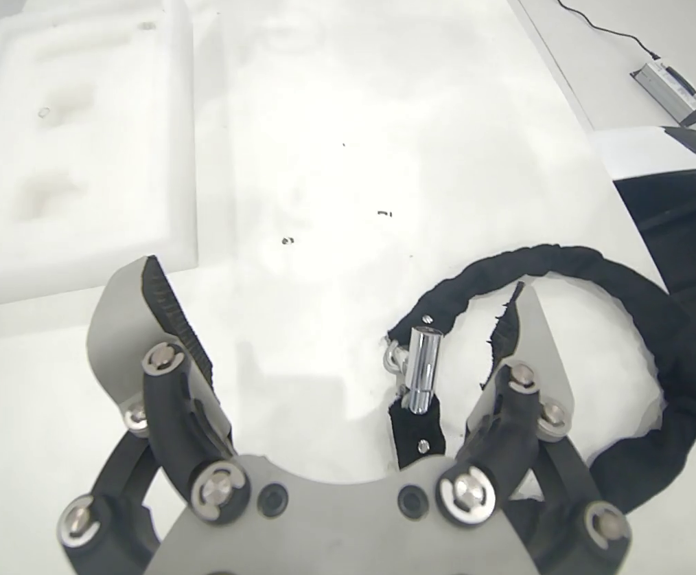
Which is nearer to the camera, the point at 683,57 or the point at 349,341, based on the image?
the point at 349,341

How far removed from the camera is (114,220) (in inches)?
8.49

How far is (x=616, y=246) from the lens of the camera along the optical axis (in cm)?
25.7

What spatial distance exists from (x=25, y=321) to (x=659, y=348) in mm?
452

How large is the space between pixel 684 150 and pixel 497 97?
0.615 m

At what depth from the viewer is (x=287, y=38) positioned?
32.9 cm

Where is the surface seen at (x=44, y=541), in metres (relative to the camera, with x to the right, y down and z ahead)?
(-0.184, 0.155, 0.185)

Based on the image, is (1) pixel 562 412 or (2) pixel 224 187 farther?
(2) pixel 224 187

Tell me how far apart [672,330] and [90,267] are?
394 millimetres

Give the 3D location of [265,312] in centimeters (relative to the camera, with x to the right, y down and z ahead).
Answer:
(-5.8, 1.8, 23.5)

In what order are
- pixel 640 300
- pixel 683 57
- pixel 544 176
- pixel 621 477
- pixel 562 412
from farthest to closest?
pixel 683 57 → pixel 544 176 → pixel 640 300 → pixel 621 477 → pixel 562 412

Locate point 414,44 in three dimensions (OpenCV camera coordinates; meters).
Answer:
(0.071, -0.257, 0.329)

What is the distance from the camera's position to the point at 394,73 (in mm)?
315

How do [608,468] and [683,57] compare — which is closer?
[608,468]

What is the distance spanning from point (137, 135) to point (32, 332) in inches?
6.46

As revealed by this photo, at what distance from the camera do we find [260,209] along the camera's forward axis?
0.263 metres

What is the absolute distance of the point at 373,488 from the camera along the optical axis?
6.2cm

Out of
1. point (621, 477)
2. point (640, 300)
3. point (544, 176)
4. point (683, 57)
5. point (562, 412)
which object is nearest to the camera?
point (562, 412)

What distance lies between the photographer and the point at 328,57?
0.320 meters

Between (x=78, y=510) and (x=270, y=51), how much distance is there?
1.277 ft

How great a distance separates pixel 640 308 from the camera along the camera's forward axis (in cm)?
22.4

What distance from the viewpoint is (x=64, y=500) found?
19.3 centimetres

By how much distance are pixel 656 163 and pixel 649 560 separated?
695 mm
